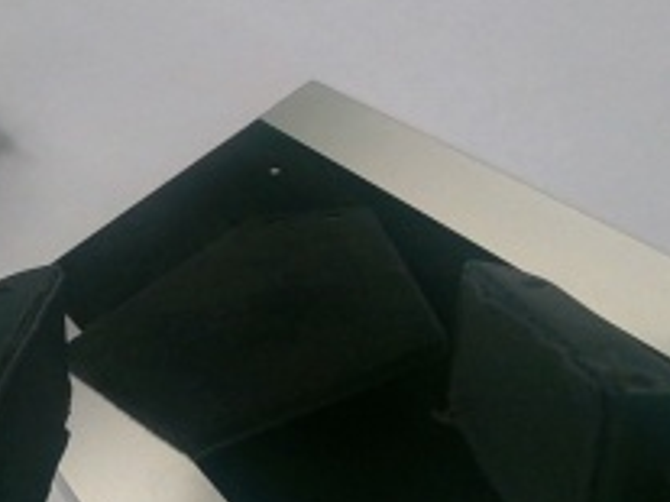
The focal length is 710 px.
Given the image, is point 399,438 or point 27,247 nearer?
point 399,438

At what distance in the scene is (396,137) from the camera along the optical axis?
0.254 metres

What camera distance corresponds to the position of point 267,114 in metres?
0.270

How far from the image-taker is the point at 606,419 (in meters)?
0.074

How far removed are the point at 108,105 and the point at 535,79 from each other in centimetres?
16.7

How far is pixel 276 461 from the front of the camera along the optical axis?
17.8 centimetres

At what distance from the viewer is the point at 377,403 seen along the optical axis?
186 mm

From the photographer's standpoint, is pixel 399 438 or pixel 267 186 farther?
pixel 267 186

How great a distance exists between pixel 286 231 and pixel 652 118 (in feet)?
0.401

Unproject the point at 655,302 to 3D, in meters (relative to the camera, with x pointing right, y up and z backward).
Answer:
(0.082, -0.014, -0.201)

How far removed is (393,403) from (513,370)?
100 mm

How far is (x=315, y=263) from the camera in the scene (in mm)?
218

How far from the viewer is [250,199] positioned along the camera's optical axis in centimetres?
24.0

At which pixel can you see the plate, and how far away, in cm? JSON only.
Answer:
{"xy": [506, 221], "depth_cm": 22.5}

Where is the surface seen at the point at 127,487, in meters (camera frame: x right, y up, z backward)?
(-0.054, -0.062, -0.177)

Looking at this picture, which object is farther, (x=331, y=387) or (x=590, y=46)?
(x=590, y=46)

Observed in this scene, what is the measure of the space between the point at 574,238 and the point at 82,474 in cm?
15.4

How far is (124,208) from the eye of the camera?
0.246m
